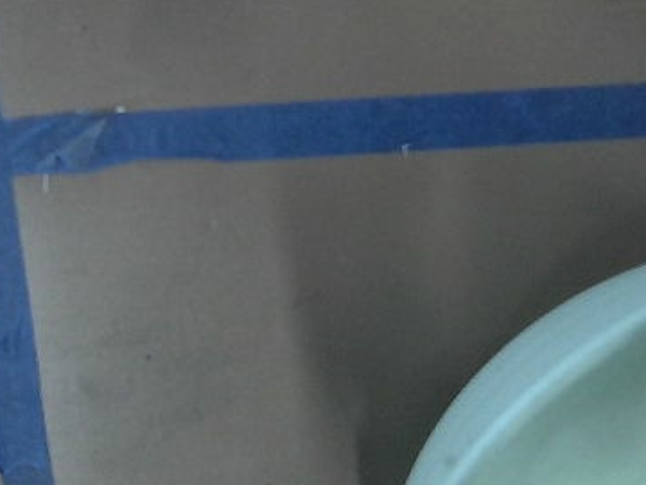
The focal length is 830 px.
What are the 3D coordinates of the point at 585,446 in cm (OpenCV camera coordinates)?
(5.2, 4.0, 16.2)

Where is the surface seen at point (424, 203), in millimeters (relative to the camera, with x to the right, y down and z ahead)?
(19, -7, 159)

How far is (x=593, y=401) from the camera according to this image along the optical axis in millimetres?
159

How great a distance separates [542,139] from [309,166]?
0.144ft

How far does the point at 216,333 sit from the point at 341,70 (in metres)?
0.055

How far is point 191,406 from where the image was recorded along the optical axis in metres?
0.164

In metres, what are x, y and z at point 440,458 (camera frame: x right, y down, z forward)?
(0.021, 0.039, 0.149)

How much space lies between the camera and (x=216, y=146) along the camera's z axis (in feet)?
0.502

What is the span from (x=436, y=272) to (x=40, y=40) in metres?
0.083

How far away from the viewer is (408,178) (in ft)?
0.516

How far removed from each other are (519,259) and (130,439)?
0.278ft

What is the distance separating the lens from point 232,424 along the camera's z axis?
0.542 feet

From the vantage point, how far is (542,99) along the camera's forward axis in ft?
0.512

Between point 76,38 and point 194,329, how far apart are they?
0.056 m

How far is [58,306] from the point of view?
0.516 feet

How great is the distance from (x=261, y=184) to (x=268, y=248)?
1.2cm

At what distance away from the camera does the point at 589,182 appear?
0.526 ft

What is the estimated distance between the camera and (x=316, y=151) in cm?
15.5
